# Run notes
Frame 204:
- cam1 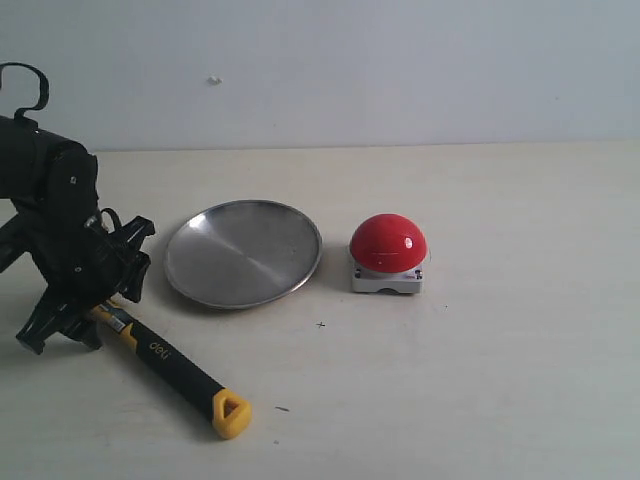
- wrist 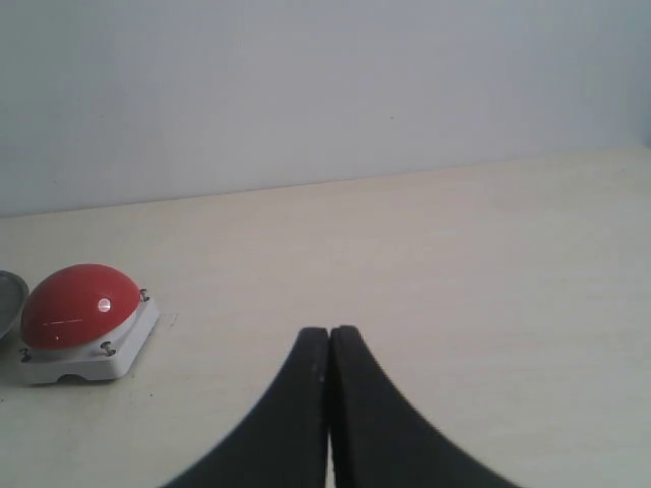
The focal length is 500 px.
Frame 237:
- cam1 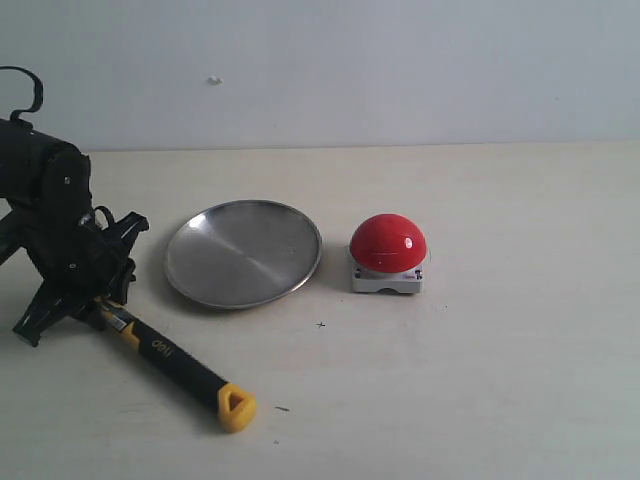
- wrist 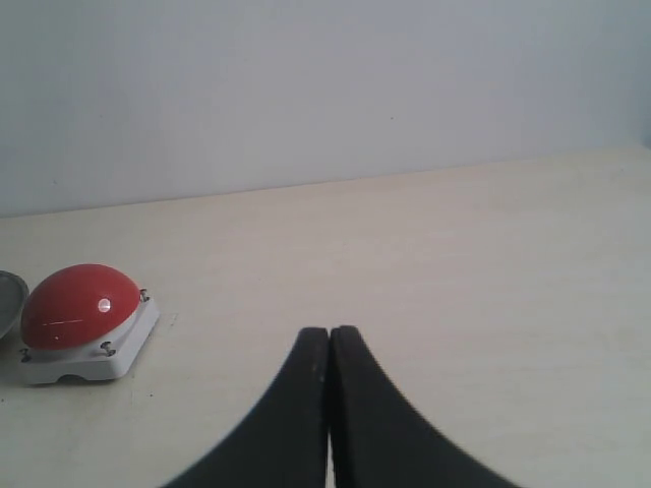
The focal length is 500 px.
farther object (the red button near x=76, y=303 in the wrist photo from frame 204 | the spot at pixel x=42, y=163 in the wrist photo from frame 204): the spot at pixel x=42, y=163 in the wrist photo from frame 204
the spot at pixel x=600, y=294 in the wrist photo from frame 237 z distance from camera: 16.4 inches
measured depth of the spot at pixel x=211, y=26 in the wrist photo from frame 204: 22.2 inches
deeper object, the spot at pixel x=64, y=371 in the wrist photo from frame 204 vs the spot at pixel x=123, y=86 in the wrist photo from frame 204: the spot at pixel x=123, y=86 in the wrist photo from frame 204
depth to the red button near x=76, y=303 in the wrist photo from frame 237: 15.2 inches
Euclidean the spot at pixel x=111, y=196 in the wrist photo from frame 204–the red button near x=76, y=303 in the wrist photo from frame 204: 13.0 inches
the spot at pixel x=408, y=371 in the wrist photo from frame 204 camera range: 14.5 inches
